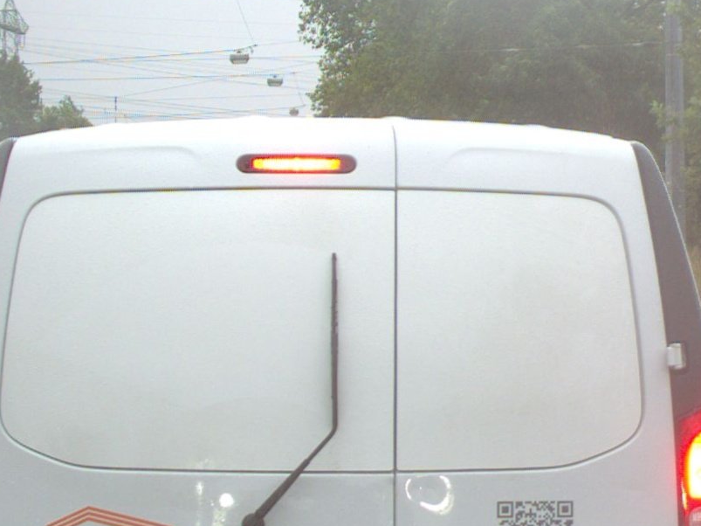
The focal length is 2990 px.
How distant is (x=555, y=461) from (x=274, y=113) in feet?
2.83

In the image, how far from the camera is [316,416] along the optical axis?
5789 millimetres

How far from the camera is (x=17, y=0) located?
229 inches

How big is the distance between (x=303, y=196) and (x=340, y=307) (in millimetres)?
614

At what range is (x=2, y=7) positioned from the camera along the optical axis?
587 centimetres

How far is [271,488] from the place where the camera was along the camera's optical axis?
5.77m

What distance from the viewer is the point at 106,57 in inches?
229

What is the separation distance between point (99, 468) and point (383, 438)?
55cm

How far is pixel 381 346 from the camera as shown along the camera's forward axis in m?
5.79

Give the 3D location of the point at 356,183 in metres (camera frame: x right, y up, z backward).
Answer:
(0.01, 0.15, -5.83)

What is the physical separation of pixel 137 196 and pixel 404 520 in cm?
82

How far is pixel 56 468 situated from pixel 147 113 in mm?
710

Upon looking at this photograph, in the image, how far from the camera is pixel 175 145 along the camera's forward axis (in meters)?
5.90

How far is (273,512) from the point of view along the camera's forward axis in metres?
5.80

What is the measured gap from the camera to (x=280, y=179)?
5867mm

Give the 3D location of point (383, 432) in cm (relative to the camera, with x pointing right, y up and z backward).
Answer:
(6, -32, -575)

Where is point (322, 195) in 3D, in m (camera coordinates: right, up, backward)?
(-0.06, 0.14, -6.30)

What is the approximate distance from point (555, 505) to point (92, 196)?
1090 millimetres
